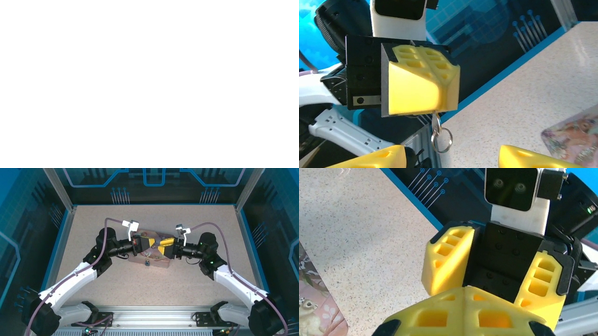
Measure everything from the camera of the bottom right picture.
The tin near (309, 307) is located 254 millimetres from the end effector's fingertips.
